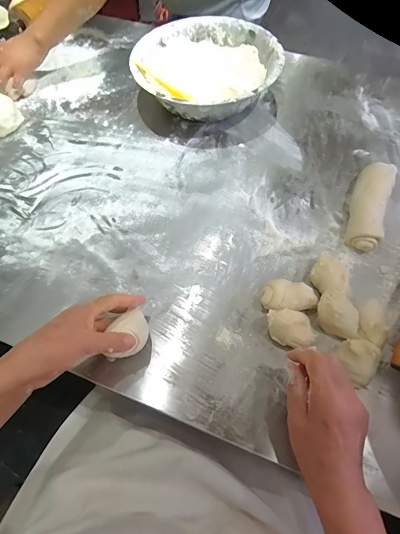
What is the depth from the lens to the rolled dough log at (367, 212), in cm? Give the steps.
Edge pixels: (377, 162), (359, 251)
Real span parallel to the image plane ~ 14.5 cm
Apparent span = sqrt((377 - 359)**2 + (251 - 162)**2) = 91 px
Focal length ~ 340 px
Depth = focal length * real span / apparent span = 340 * 14.5 / 91 = 54.2 cm
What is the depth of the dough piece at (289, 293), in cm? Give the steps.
Edge pixels: (260, 296), (318, 298)
Real span parallel to the image plane ~ 8.0 cm
Apparent span = sqrt((318 - 260)**2 + (298 - 296)**2) = 58 px
Depth = focal length * real span / apparent span = 340 * 8.0 / 58 = 46.9 cm
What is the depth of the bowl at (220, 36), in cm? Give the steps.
Edge pixels: (128, 64), (284, 64)
Real span parallel to the image plane ~ 30.9 cm
Apparent span = 284 - 128 = 156 px
Depth = focal length * real span / apparent span = 340 * 30.9 / 156 = 67.3 cm
